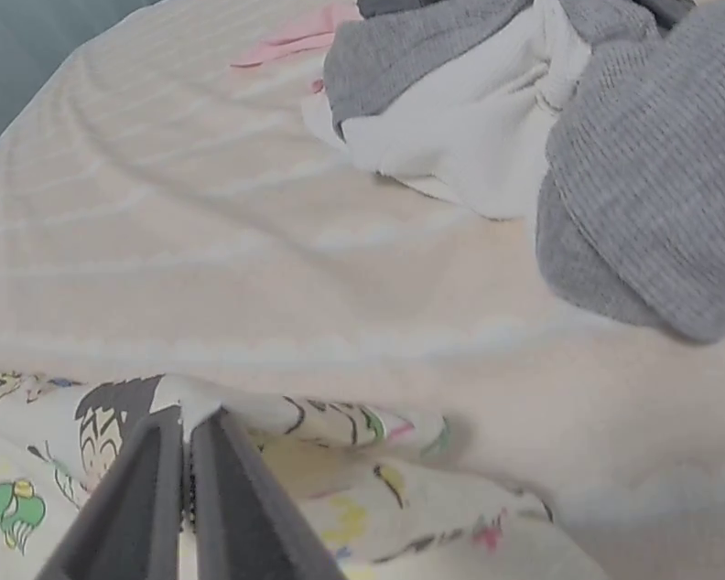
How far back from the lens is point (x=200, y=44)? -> Point (x=200, y=44) sits about 60.4 cm away.
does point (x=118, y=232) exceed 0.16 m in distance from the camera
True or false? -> true
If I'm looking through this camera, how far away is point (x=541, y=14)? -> 21.8 cm from the camera.
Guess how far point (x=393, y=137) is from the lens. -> Point (x=393, y=137) sits about 26.5 cm away.
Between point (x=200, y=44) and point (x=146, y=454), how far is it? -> Looks like 68.3 cm.
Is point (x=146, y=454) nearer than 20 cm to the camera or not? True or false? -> true
